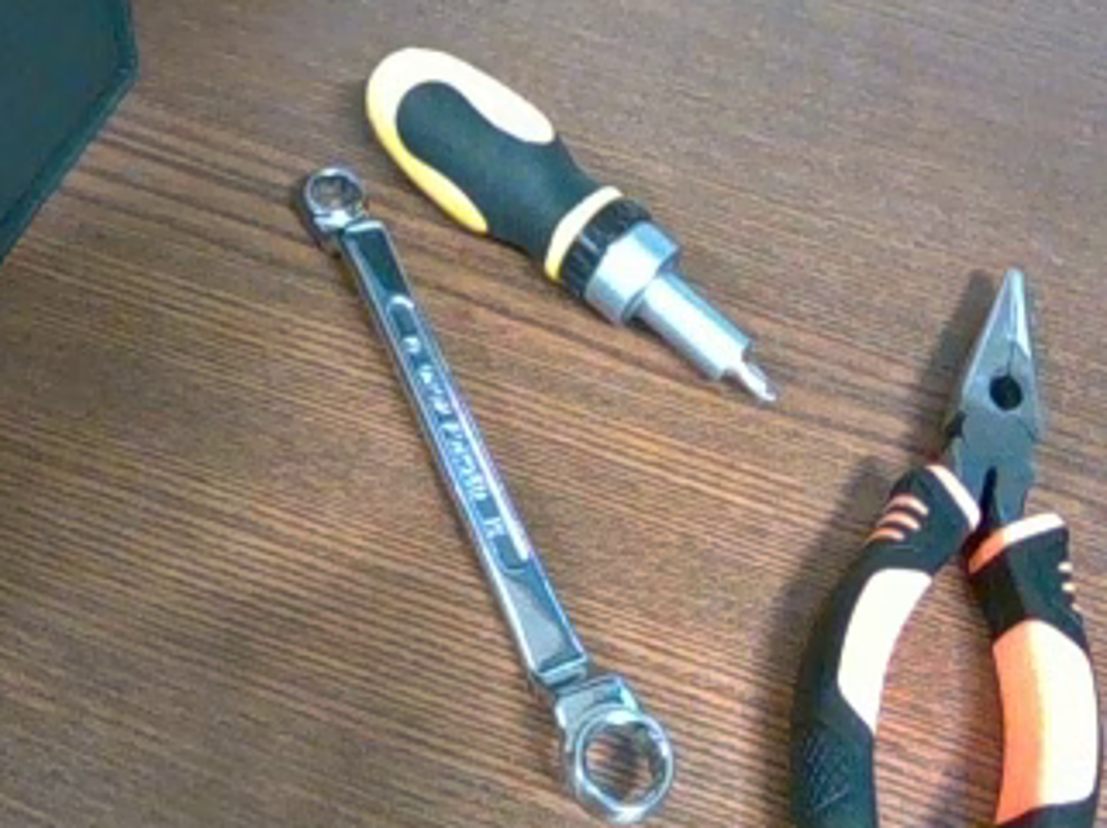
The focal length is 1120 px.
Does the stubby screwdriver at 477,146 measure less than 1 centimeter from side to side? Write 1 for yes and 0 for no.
0
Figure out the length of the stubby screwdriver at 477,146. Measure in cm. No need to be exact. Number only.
11
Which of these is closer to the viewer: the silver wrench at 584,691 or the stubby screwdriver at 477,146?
silver wrench
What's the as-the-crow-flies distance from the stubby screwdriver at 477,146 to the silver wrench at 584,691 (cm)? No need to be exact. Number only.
12
